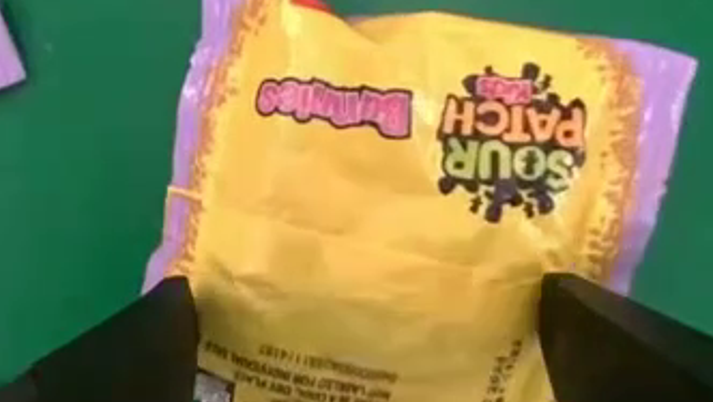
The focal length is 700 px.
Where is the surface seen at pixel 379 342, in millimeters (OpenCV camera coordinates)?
(3, 22, 108)

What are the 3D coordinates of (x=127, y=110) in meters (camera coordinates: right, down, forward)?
(-0.039, -0.015, 0.116)

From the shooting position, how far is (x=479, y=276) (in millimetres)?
108

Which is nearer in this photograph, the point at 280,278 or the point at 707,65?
the point at 280,278

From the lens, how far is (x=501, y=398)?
11.4cm

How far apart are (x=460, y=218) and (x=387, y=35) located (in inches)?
1.17

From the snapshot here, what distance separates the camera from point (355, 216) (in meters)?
0.10

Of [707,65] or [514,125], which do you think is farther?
[707,65]

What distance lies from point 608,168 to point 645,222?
0.037 ft

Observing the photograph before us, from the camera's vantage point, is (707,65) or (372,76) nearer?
(372,76)

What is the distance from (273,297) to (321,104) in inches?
1.18

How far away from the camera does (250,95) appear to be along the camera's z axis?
10.6cm

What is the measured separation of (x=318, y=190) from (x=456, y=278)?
0.081 ft

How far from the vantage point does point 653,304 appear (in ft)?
0.42

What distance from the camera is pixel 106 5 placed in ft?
0.38

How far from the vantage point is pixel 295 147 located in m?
0.10

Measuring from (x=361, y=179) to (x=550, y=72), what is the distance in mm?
33

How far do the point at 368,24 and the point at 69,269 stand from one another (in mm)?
65

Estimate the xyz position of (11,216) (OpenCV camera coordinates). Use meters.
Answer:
(-0.059, 0.003, 0.115)

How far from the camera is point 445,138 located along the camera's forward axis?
0.345ft

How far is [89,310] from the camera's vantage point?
4.59 inches
